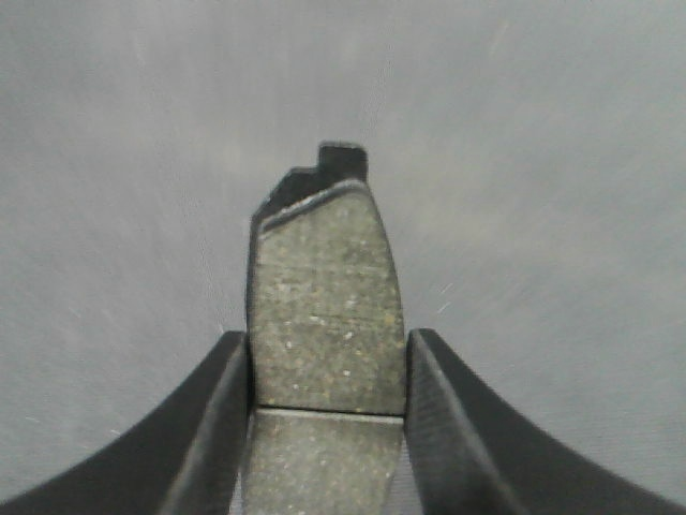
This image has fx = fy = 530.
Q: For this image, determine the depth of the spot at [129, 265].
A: 328 millimetres
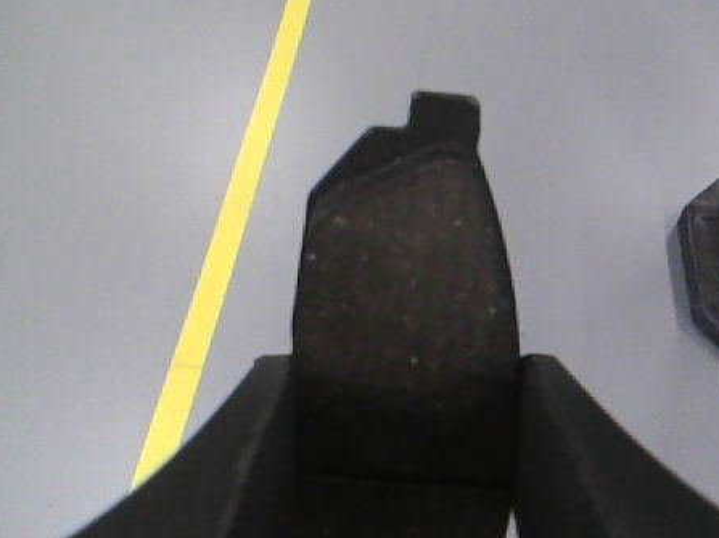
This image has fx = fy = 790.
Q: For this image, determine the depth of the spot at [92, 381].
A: 1289 millimetres
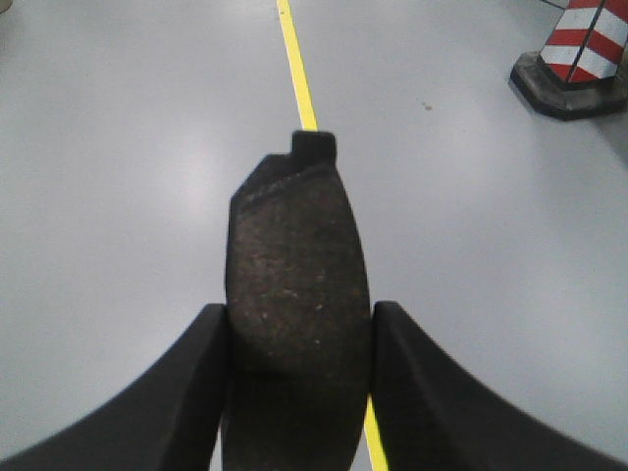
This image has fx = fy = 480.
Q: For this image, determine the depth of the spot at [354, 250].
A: 137 millimetres
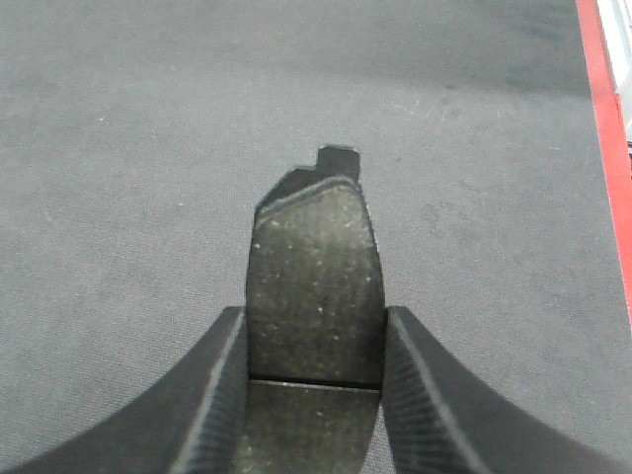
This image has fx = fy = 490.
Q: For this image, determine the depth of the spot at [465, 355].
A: 415 millimetres
